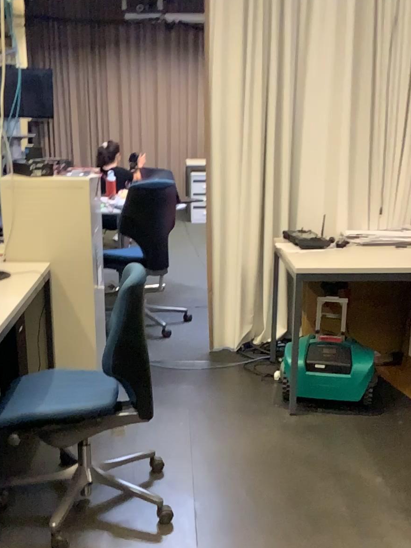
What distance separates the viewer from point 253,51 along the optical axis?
4.15m

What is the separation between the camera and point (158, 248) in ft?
15.5

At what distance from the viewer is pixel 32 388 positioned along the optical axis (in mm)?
2715

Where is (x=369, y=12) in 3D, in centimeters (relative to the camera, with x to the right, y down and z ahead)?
(88, -139, 414)

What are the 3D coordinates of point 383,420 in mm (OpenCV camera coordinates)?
(854, 702, 3566)

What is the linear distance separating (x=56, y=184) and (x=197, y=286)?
1.57m

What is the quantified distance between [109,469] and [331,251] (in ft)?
5.35

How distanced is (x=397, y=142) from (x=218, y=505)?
2445mm

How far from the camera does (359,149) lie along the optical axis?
14.1 ft

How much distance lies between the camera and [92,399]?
2.61 m

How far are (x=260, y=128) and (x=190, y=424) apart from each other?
172 centimetres

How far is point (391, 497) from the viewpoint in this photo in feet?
9.29

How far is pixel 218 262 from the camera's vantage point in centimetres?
438

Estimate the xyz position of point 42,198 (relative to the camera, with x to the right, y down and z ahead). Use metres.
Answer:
(-0.76, -0.35, 3.51)

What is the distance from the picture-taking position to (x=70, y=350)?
11.9 feet

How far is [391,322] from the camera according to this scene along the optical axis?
14.5ft
